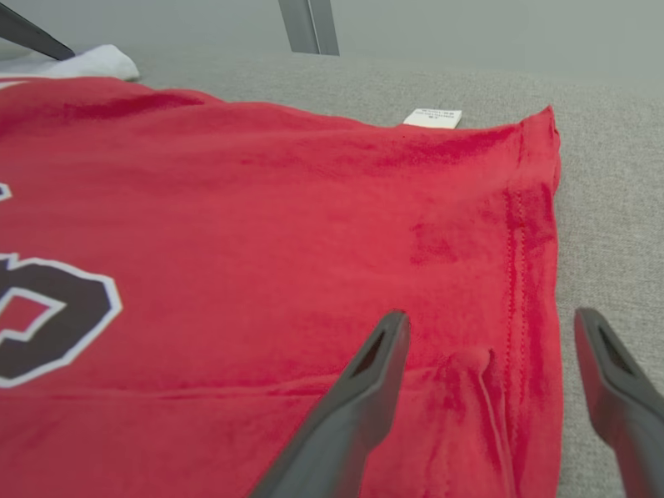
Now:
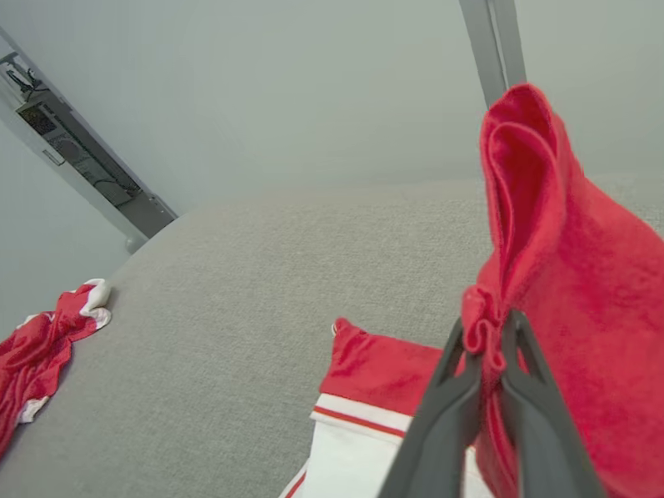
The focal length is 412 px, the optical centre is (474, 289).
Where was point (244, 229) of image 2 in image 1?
out of view
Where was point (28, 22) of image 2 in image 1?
out of view
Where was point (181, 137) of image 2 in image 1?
out of view
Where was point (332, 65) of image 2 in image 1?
out of view
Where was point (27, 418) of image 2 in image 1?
out of view
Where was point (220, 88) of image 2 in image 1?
out of view
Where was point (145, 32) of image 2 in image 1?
out of view
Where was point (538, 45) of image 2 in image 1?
out of view
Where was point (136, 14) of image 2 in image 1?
out of view
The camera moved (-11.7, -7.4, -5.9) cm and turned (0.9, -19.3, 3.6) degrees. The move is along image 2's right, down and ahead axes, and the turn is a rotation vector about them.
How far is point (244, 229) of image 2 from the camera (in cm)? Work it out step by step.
Same point in image 1: out of view, so can't triangulate
Estimated depth ≈ 50.6 cm
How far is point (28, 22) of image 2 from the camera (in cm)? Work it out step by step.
Same point in image 1: out of view, so can't triangulate
Estimated depth ≈ 78.4 cm
